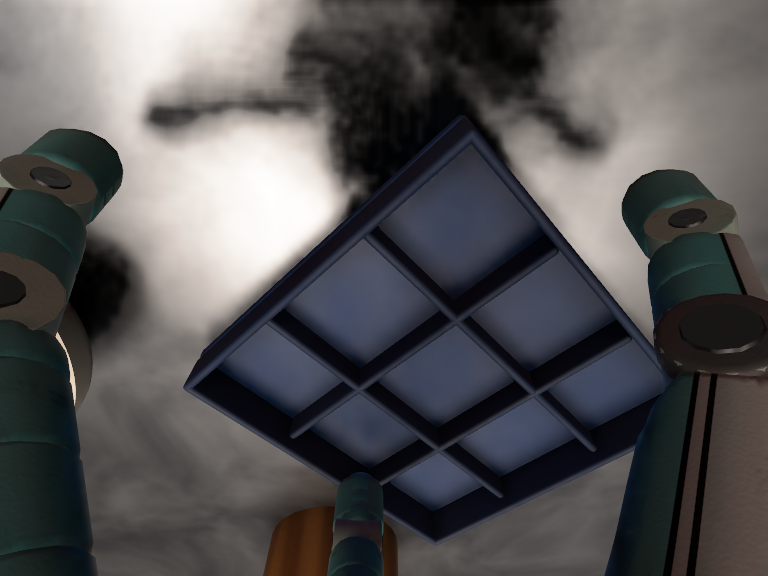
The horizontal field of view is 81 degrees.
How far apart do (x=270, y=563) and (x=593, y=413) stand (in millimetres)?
170

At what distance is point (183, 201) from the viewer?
0.145 metres

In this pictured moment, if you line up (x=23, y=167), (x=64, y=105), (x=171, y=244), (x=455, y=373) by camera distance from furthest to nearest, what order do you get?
(x=455, y=373) > (x=171, y=244) > (x=64, y=105) > (x=23, y=167)

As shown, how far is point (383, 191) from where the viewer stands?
0.438 feet

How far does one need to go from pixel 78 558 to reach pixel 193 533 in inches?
9.26

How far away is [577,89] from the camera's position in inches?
4.97

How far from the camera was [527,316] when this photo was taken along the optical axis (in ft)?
0.526

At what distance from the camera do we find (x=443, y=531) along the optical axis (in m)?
0.211

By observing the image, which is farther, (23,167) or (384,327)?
(384,327)

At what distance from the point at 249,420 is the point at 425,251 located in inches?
3.64

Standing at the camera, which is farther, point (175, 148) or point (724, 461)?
point (175, 148)

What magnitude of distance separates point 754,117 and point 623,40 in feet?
0.156

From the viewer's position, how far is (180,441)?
206 mm

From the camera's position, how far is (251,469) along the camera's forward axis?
0.217m

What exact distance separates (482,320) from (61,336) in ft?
0.446

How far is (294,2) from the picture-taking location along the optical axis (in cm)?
11.6

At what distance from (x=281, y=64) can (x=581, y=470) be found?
0.183 m

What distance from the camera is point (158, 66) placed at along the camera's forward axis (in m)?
0.124

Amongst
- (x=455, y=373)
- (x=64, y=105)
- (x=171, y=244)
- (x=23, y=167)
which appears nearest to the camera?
(x=23, y=167)

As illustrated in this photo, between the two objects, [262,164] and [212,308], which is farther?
[212,308]

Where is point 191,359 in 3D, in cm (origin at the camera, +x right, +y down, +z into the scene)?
(-7.7, 2.9, 18.0)

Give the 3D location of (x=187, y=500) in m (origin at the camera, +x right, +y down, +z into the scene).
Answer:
(-0.101, 0.109, 0.230)

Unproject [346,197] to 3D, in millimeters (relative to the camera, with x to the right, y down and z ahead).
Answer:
(-12, -29, 144)
